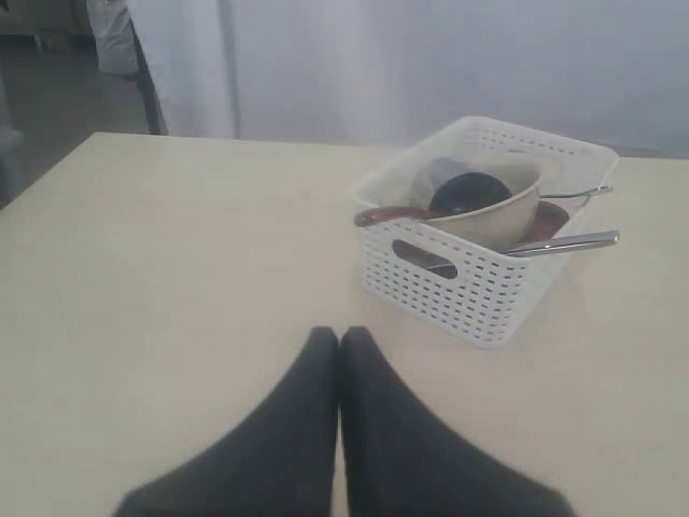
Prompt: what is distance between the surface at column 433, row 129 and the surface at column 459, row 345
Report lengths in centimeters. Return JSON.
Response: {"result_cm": 59.7}

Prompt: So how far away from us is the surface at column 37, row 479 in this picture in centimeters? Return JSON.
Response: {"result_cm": 30.4}

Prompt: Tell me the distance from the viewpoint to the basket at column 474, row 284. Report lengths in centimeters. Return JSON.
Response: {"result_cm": 36.7}

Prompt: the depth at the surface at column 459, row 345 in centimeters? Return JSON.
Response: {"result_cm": 39.9}

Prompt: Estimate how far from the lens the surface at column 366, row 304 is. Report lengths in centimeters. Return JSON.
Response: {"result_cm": 43.7}

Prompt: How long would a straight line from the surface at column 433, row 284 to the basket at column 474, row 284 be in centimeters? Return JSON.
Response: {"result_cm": 4.0}

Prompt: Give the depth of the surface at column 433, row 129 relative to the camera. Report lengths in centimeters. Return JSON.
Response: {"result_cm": 92.9}

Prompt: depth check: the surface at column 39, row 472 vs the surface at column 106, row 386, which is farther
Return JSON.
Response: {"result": "surface at column 106, row 386"}

